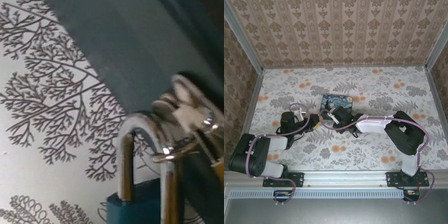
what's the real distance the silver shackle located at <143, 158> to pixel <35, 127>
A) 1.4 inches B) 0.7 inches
A) 1.4 inches
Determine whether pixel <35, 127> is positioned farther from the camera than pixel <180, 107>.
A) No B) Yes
B) Yes
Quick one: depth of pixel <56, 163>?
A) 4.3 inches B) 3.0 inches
A) 4.3 inches
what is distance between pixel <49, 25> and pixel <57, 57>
0.4 inches
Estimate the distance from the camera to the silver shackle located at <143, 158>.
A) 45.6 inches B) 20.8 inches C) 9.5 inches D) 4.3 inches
D) 4.3 inches
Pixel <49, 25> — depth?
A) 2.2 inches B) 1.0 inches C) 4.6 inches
C) 4.6 inches
